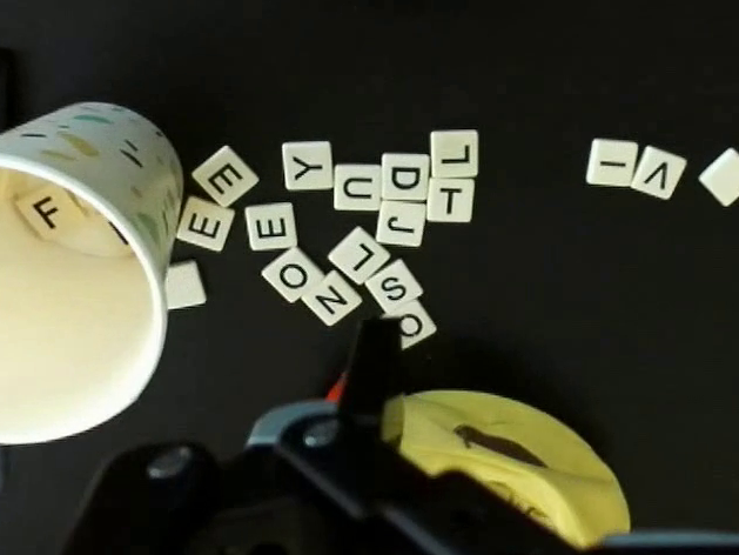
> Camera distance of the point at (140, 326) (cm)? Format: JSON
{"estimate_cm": 27.9}
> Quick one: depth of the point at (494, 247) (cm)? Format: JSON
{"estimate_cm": 36.2}
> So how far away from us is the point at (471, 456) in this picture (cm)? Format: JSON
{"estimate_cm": 34.8}
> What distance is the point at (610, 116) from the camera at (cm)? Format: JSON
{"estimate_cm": 33.7}
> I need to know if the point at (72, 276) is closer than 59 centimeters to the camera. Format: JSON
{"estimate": true}
